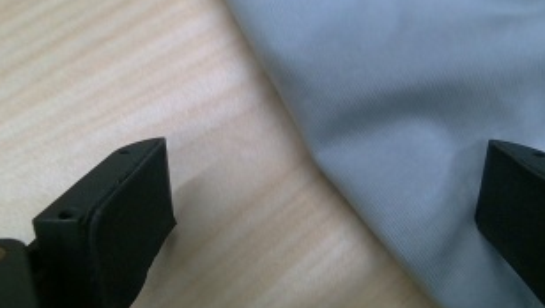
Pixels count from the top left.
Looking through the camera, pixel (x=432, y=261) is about 0.087 meters away.
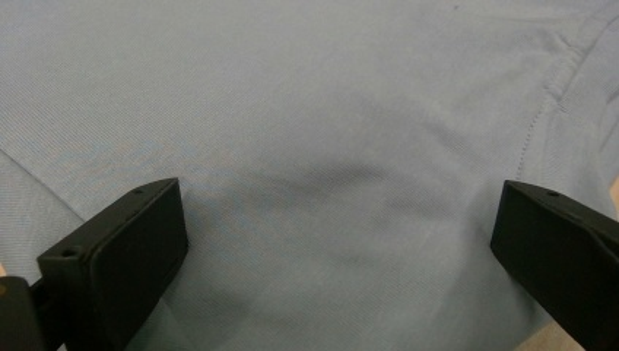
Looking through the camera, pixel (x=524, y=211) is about 0.081 meters away.
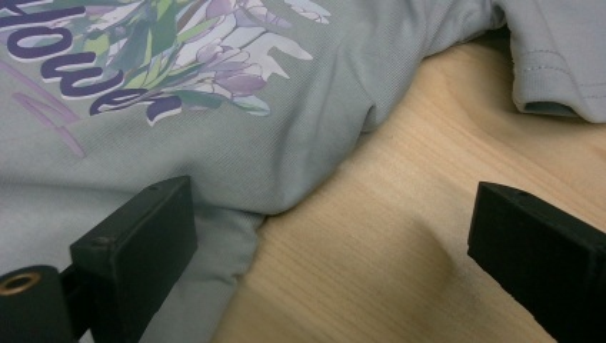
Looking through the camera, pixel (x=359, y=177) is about 0.112 meters away.
